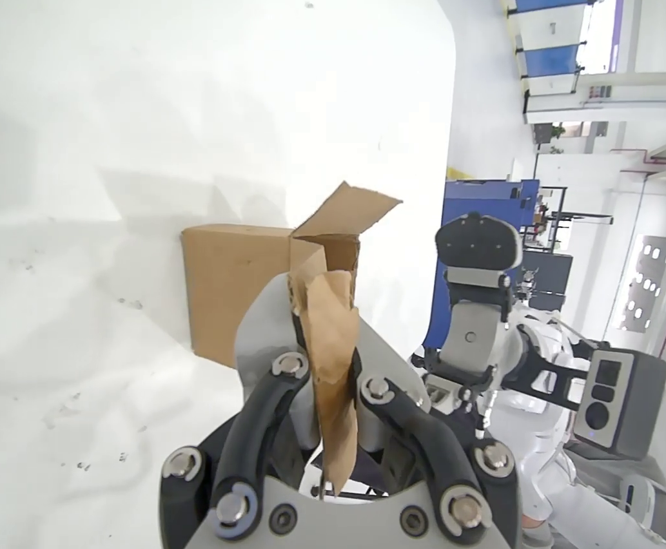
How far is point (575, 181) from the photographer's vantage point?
19.798 ft

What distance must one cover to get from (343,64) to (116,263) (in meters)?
0.27

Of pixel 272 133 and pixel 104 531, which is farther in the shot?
pixel 272 133

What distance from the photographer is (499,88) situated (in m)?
4.14

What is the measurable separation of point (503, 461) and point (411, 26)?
0.51 meters

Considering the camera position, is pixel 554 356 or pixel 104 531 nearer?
pixel 104 531

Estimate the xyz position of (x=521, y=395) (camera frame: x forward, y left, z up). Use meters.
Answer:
(0.316, -0.208, -0.133)

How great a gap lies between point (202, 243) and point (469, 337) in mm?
203

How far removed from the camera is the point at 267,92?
233 mm

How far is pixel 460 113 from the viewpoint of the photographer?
2.86 m

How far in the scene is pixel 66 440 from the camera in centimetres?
14.8

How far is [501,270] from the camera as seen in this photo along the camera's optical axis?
211 mm

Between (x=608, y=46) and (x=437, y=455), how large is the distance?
7.75m

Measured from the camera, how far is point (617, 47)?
190.65 inches

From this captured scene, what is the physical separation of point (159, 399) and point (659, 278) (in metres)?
8.26

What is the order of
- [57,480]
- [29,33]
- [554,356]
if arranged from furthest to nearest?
[554,356], [57,480], [29,33]

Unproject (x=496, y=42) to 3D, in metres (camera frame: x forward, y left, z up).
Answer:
(3.619, -1.900, 2.717)

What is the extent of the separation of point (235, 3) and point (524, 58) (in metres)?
6.67

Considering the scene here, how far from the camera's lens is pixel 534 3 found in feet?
12.32

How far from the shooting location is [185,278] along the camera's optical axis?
0.20 metres

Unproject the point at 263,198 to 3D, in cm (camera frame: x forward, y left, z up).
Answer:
(24.4, 5.3, 5.8)

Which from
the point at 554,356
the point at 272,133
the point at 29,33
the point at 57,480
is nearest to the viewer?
the point at 29,33

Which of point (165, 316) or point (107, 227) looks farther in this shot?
point (165, 316)
